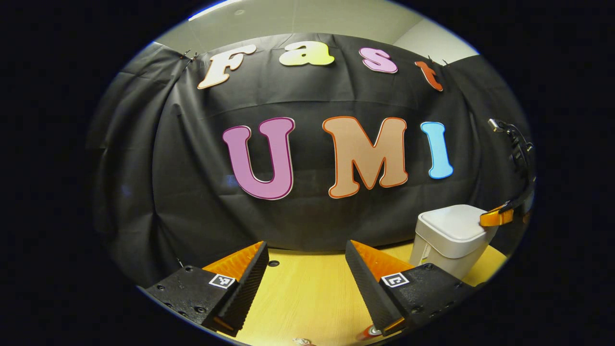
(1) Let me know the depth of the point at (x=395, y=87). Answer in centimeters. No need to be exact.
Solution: 49 cm
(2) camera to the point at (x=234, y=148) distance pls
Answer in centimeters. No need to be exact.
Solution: 49 cm
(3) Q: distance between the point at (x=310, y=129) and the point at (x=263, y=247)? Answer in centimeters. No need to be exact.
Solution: 44 cm
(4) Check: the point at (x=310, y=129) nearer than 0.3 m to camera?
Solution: Nope
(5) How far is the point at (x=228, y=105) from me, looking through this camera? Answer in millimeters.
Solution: 507 mm
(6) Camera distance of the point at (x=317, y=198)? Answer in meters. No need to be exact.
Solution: 0.52 m
